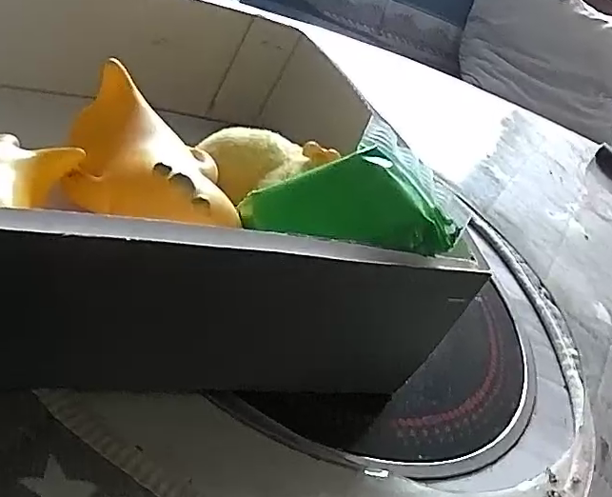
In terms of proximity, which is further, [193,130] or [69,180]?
[193,130]

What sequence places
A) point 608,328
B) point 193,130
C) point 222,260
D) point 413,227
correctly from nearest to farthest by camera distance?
point 222,260 → point 413,227 → point 193,130 → point 608,328

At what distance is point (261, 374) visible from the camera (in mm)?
237

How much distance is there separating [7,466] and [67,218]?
7.5cm

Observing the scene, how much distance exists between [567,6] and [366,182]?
6.716ft

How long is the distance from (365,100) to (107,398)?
0.185 m

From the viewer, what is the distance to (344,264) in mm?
207

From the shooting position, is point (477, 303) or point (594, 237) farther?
point (594, 237)

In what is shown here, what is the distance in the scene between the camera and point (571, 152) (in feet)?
2.292

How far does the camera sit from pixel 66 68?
0.329m

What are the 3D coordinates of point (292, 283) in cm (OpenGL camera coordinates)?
(-0.4, -1.0, -20.6)

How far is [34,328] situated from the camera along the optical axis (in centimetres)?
18.0

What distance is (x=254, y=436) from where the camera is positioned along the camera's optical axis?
0.757ft

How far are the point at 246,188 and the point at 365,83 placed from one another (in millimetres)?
315

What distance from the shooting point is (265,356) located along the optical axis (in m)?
0.230

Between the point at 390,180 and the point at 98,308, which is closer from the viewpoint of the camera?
the point at 98,308

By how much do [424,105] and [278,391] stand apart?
388 millimetres

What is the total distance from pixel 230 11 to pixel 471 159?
9.77 inches

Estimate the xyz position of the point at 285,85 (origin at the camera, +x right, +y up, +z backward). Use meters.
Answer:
(-0.008, 0.087, -0.374)

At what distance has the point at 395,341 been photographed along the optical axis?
25.1 cm

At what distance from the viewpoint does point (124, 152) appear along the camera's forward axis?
0.795 ft

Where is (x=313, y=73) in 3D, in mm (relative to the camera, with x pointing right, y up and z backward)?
(7, 89, -356)

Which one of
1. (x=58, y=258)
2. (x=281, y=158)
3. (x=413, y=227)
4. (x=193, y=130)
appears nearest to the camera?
(x=58, y=258)
